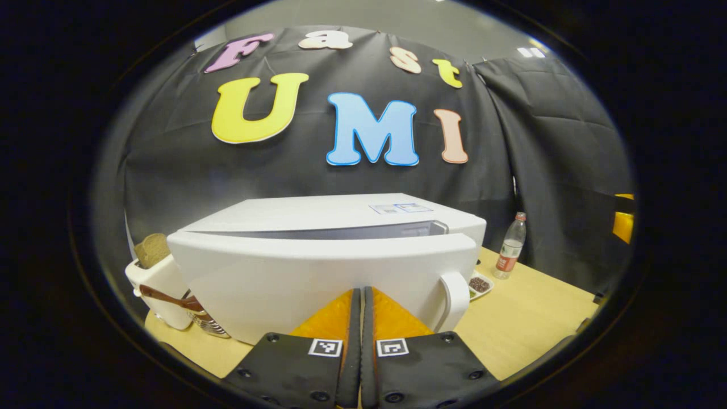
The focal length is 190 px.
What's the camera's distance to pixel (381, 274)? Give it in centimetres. 14.2
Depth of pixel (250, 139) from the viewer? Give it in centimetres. 45.9
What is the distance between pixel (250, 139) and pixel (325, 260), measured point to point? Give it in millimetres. 551
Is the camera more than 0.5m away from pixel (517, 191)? Yes
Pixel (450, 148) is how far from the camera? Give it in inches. 29.4
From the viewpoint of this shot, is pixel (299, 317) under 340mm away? Yes
